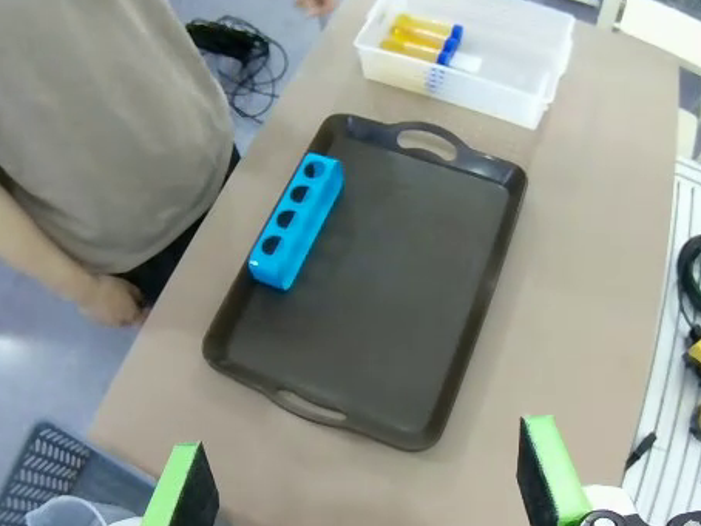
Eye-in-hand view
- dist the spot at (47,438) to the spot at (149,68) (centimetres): 44
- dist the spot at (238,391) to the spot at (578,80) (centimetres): 69
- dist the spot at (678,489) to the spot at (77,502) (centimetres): 76
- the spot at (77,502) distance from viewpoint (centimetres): 45
